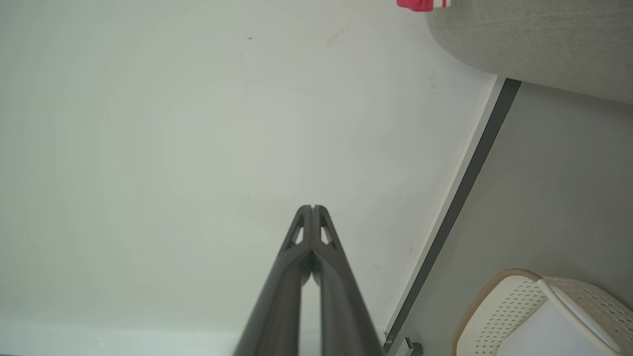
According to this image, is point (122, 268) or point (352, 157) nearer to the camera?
point (352, 157)

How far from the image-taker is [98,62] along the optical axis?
0.45m

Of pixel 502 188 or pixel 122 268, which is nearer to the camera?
pixel 502 188

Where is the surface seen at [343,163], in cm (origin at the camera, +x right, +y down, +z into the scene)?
(6.9, -8.2, 60.4)

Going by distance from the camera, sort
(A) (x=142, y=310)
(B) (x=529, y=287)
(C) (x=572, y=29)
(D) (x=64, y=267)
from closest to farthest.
(C) (x=572, y=29) → (B) (x=529, y=287) → (D) (x=64, y=267) → (A) (x=142, y=310)

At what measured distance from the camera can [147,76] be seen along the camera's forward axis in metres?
0.47

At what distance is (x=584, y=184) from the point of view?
0.39m

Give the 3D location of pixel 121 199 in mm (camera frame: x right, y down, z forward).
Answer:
(-501, 6, 618)

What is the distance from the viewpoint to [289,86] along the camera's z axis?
50.2 centimetres

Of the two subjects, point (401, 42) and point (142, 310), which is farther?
point (142, 310)

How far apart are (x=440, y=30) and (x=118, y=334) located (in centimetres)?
136.7

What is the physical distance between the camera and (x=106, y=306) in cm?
83.3

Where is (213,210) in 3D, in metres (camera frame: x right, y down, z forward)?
(-0.275, 0.037, 0.655)

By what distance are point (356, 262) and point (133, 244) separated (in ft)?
2.22

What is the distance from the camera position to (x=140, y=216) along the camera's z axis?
65.0 centimetres

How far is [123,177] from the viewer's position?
0.59 metres

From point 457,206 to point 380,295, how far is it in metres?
0.43

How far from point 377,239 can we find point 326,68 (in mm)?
493

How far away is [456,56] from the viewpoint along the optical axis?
1.130ft

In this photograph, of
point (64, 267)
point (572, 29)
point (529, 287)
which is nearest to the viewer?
point (572, 29)

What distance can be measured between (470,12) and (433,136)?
0.36 metres

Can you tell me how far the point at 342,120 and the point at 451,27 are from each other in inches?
11.14

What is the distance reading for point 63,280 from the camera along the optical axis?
75.2cm
